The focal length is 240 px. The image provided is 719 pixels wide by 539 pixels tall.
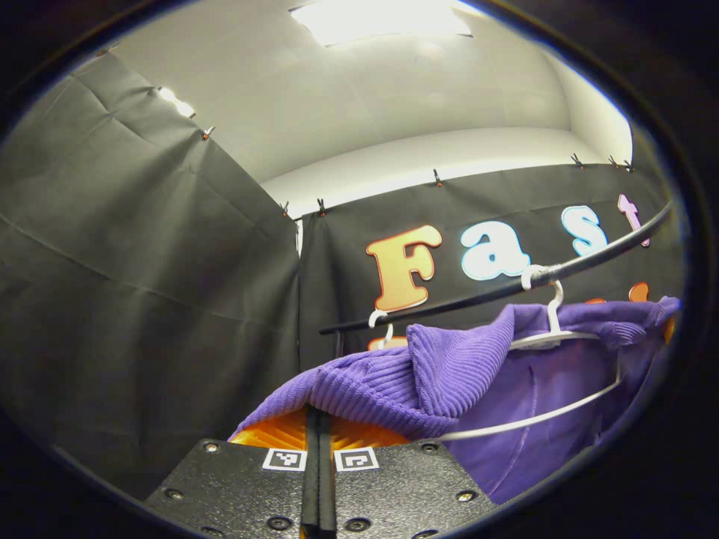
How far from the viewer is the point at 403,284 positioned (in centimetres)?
76.3

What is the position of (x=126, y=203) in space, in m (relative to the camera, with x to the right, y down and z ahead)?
(-0.493, -0.171, 0.311)

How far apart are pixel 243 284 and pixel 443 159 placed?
1.70m

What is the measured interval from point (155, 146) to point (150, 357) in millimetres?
624

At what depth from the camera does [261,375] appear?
1.914 ft

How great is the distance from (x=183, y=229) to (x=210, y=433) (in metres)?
0.59

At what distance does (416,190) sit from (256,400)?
3.441 feet

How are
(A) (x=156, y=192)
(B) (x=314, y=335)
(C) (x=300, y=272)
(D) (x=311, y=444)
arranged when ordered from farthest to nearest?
(C) (x=300, y=272)
(B) (x=314, y=335)
(A) (x=156, y=192)
(D) (x=311, y=444)

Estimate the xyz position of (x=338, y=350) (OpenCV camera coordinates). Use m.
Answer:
(-0.037, 0.177, 0.434)

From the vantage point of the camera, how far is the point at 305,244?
1062 mm

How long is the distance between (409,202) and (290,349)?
2.565 feet

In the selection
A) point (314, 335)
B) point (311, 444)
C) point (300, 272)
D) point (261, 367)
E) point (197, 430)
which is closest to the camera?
point (311, 444)

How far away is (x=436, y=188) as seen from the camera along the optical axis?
92.0 cm

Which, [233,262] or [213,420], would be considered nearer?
[213,420]

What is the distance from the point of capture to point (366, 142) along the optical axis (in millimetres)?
2013

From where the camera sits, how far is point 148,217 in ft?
1.23

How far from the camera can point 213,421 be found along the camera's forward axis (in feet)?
1.24

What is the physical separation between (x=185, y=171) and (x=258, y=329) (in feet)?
1.95

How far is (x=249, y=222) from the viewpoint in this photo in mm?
775

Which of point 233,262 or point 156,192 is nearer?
point 156,192

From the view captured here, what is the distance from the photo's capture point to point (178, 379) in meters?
0.35

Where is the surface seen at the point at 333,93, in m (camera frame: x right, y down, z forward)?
(-0.126, -1.630, 1.435)

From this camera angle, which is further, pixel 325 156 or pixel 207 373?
pixel 325 156
